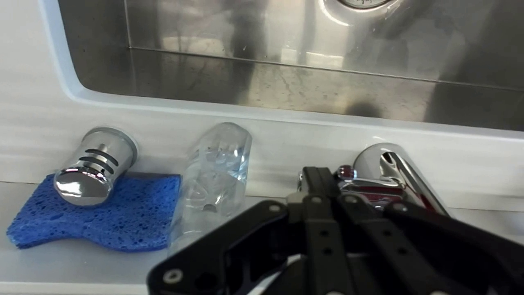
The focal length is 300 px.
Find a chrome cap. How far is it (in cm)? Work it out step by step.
Location: (95, 166)
Edges: (69, 202), (122, 131)
Apparent size = √((122 - 69)² + (202 - 131)²) = 89 px
Actual size ≈ 6.9 cm
Depth = focal length × actual size / apparent size = 300 × 6.9 / 89 = 23.3 cm
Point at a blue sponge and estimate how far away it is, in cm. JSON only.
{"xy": [135, 213], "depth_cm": 23.9}
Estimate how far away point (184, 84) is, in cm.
31.0
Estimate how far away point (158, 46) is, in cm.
39.2
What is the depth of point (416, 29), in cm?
40.0
